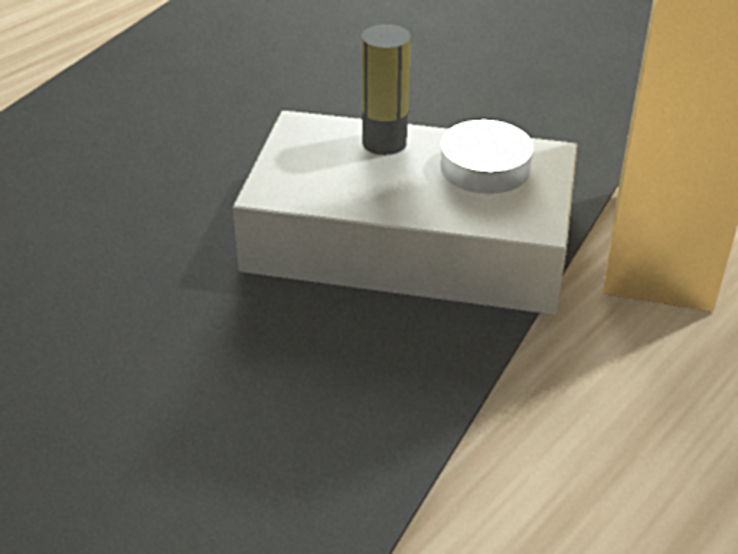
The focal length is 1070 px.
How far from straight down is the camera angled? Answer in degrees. 50
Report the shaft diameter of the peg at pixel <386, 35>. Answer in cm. 1.4
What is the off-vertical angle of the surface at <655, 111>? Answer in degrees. 0
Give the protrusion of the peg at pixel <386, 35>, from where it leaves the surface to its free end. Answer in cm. 3.6
